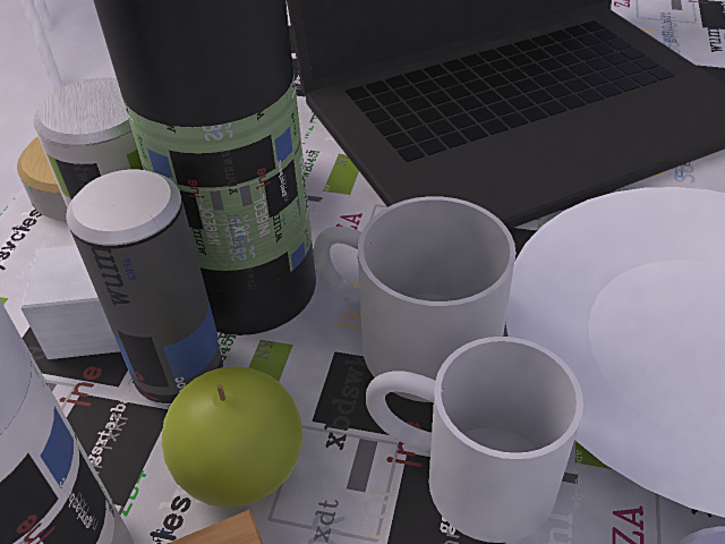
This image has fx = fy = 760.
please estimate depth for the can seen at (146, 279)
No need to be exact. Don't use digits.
three hundred sixty-four millimetres

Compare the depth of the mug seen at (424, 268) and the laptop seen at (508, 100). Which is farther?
the laptop

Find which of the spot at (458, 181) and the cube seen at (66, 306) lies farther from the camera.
the spot at (458, 181)

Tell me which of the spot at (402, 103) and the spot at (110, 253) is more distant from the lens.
the spot at (402, 103)

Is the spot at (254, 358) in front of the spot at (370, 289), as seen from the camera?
nope

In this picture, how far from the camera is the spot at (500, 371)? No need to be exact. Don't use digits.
three hundred seventy-nine millimetres

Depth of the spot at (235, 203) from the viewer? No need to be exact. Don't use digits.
three hundred ninety-nine millimetres

